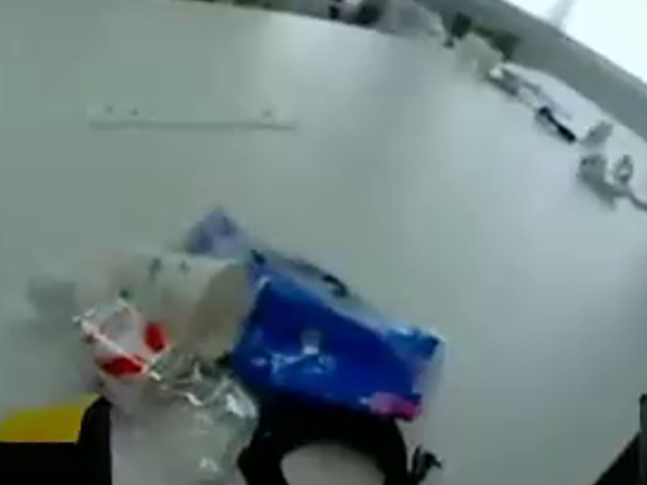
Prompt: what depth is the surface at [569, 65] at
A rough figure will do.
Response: The depth is 231cm.

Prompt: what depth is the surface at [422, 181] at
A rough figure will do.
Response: The depth is 69cm.

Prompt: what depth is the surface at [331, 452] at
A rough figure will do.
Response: The depth is 32cm.

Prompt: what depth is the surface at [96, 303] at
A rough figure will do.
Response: The depth is 30cm.

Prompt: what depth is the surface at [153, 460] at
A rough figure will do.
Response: The depth is 28cm.

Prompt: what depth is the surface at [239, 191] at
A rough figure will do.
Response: The depth is 53cm.

